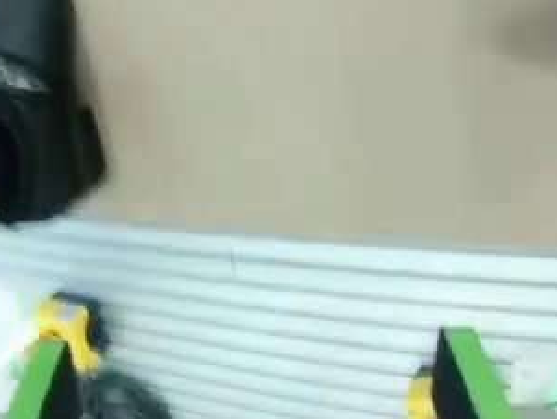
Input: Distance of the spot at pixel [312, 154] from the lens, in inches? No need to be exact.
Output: ~18in.
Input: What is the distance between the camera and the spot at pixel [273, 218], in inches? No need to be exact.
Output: ~19in.
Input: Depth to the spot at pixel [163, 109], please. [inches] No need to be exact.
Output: ~19in.
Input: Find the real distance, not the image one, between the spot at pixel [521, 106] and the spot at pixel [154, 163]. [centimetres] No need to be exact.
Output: ~28cm.
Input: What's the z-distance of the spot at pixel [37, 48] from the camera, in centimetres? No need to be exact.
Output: ~45cm.
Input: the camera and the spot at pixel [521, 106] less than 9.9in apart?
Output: No.
